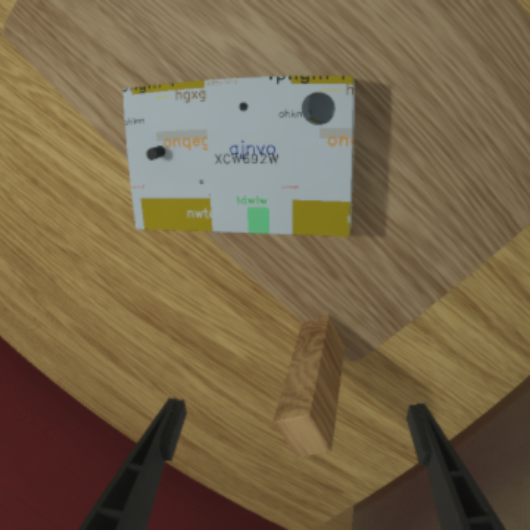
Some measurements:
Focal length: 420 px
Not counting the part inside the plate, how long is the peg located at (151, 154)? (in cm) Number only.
1.7

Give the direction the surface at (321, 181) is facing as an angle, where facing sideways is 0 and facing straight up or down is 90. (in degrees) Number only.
90

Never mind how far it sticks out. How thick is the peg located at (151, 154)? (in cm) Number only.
1.0

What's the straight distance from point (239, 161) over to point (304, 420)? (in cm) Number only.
21.0

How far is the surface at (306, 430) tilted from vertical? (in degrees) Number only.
89

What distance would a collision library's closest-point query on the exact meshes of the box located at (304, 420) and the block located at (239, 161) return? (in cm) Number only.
10.2

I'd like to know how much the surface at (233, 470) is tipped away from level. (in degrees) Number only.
0

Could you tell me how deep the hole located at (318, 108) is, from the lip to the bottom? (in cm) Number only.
3.8

